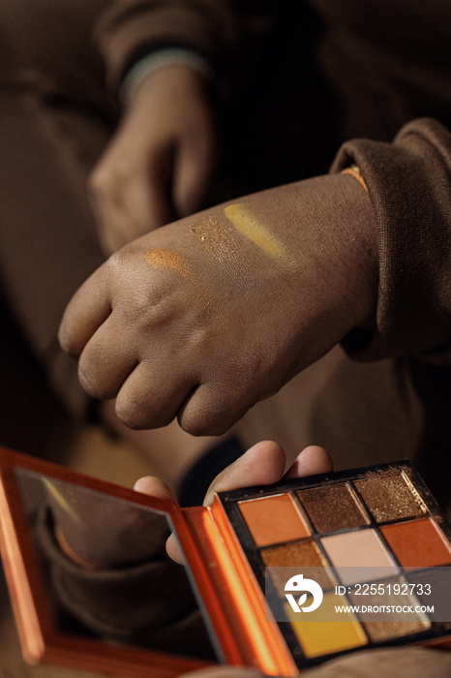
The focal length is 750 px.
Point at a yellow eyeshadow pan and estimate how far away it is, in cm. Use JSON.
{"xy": [327, 631], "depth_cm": 21.0}
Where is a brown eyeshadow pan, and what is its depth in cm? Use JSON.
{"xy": [390, 496], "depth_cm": 24.5}
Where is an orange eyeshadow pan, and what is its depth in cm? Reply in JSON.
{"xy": [273, 519], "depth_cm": 23.5}
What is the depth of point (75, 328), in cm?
27.4
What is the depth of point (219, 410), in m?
0.253
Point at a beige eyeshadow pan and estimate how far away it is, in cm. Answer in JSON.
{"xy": [358, 555], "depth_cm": 23.0}
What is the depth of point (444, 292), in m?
0.267
